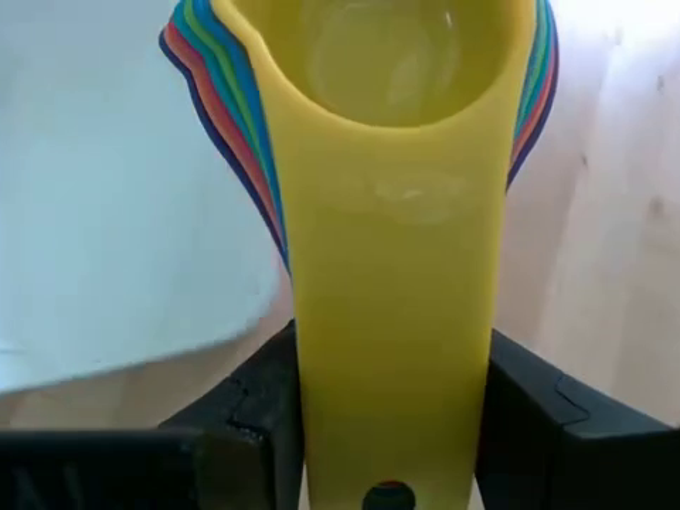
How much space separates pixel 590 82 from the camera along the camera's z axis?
29.8cm

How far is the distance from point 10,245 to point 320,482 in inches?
8.67

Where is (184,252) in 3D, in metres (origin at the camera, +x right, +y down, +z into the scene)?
(-0.081, -0.001, 0.238)

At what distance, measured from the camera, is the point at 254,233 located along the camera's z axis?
0.24m

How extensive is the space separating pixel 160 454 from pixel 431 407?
0.05m

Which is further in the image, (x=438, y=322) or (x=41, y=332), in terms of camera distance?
(x=41, y=332)

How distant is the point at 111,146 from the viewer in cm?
25.0

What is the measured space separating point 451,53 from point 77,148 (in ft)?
0.78

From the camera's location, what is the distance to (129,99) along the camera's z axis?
25.6 centimetres

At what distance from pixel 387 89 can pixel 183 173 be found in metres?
0.20

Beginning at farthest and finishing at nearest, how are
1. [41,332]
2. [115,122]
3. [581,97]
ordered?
[581,97] > [115,122] > [41,332]

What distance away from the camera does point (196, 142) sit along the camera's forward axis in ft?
0.83

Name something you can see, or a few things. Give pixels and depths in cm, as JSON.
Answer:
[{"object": "yellow handle", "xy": [391, 326], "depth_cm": 7.3}, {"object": "measuring cups", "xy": [386, 85], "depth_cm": 7.7}]

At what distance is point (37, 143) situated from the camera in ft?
0.80

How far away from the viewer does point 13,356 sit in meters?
0.21

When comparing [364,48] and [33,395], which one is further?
[33,395]

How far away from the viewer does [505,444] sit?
73 millimetres

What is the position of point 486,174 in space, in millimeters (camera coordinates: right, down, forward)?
(22, -12, 69)
